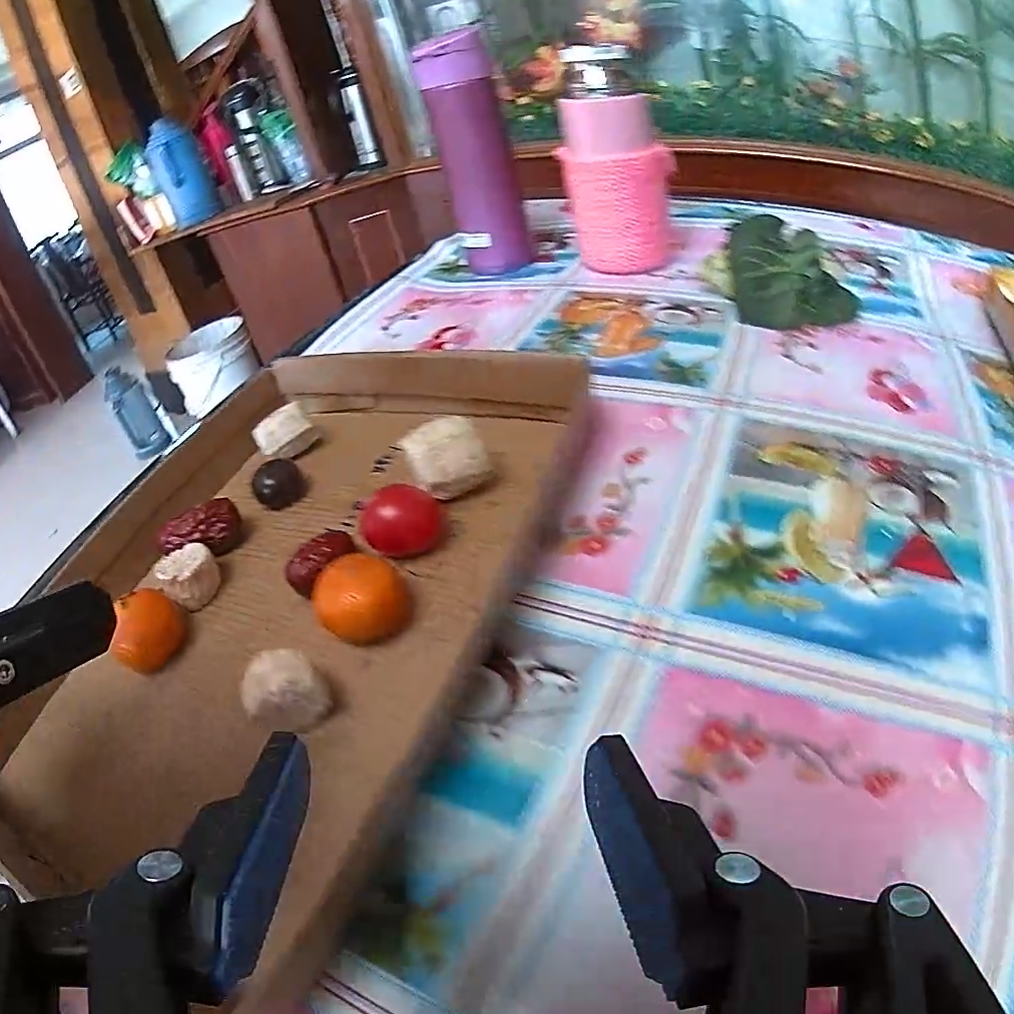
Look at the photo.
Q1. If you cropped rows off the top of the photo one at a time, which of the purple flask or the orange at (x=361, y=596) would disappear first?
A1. the purple flask

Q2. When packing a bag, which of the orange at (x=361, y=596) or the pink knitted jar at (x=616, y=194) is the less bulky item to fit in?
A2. the orange

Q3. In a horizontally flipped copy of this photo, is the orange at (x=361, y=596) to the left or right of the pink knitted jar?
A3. right

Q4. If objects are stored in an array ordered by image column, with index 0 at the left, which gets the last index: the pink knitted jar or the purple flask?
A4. the pink knitted jar

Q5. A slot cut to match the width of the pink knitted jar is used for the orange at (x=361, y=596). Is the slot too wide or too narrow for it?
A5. too wide

